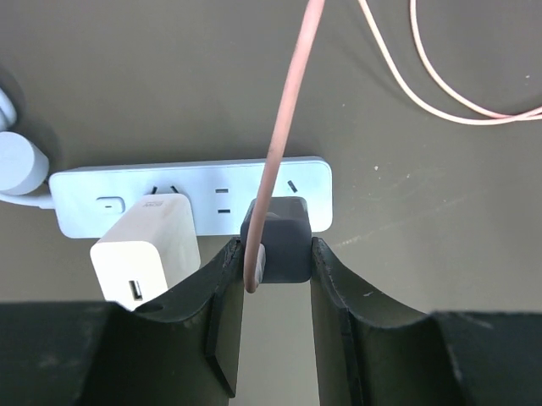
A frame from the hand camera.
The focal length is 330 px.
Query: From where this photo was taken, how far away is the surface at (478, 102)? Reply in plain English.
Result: 19.7 cm or so.
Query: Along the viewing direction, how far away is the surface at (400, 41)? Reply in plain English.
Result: It's 19.1 cm away.
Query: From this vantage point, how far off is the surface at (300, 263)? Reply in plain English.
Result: Close to 13.4 cm.
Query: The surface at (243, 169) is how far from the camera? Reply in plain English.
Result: About 19.0 cm.
